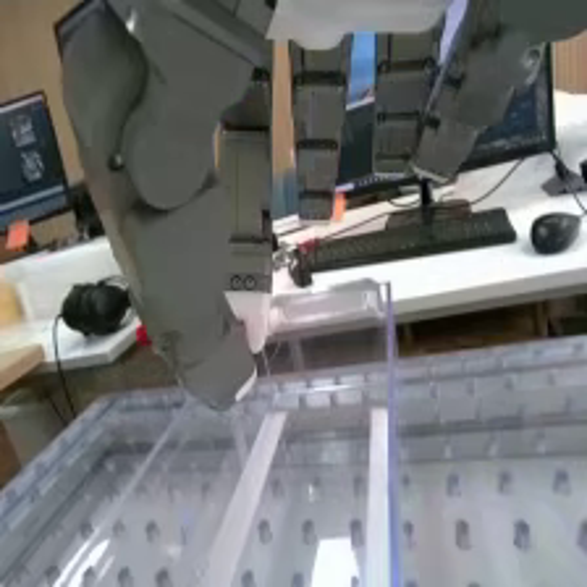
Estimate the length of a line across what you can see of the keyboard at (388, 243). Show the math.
Actual size ≈ 41.0 cm
Edge pixels: (306, 256), (508, 225)
Size in pixels = √((508 − 306)² + (256 − 225)²) = 204 px
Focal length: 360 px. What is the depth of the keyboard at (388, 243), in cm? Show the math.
Distance = focal length × actual size ÷ size in pixels = 360 × 41.0 ÷ 204 = 72.4 cm
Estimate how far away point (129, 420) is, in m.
0.32
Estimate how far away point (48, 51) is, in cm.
266.5
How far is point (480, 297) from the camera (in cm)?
52.6
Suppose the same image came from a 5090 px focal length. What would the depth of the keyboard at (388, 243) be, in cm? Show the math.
Distance = focal length × actual size ÷ size in pixels = 5090 × 41.0 ÷ 204 = 1023.0 cm
